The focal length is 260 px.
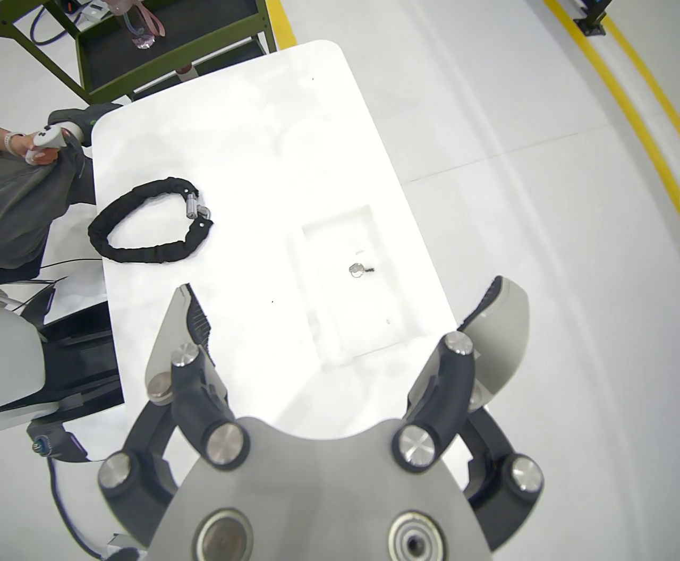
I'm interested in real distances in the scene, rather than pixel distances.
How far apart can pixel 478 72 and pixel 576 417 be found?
1624mm

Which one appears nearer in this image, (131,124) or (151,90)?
(131,124)

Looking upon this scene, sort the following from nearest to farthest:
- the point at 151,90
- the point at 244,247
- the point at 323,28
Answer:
the point at 244,247
the point at 151,90
the point at 323,28

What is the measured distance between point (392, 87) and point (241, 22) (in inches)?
29.04

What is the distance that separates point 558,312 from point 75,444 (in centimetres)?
175.1

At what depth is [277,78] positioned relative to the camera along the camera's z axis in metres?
0.530

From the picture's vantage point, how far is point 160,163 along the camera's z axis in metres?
0.512

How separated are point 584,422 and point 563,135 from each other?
127.5 cm

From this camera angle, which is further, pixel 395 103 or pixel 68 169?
pixel 395 103

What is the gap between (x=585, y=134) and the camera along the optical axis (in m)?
1.100

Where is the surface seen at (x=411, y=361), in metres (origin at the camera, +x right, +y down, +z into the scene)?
(0.133, 0.145, 0.407)

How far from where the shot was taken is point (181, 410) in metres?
0.068

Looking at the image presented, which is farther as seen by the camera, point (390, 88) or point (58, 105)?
point (58, 105)

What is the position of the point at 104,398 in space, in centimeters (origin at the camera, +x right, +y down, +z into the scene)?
(-68.1, 38.1, 73.5)

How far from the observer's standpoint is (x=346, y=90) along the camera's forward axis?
509 mm

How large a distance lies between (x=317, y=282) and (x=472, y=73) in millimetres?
1455

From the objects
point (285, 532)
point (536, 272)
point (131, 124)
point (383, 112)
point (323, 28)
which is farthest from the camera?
point (323, 28)

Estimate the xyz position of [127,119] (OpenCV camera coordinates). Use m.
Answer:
(-0.450, -0.345, 0.540)

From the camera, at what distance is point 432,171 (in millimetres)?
1106

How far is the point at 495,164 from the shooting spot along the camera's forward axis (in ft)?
3.599

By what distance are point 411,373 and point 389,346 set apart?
56 mm

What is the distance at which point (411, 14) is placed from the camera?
127.0 cm

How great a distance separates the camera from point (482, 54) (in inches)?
47.28
